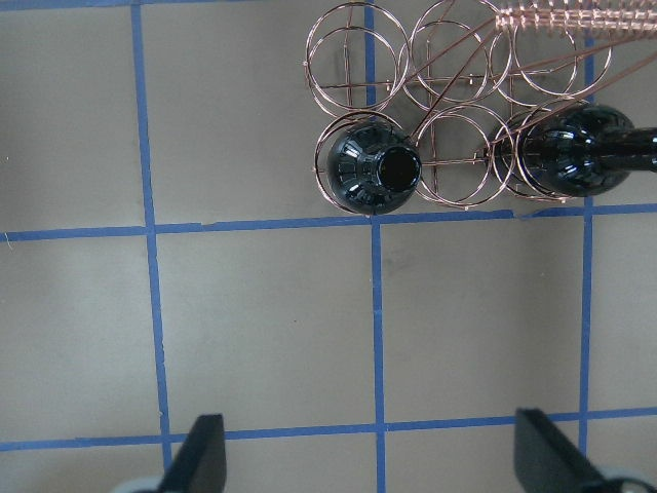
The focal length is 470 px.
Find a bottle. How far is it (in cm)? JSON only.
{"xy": [373, 161], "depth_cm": 27.0}
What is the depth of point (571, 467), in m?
0.111
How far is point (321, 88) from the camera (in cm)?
50.6
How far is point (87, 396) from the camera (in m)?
0.531
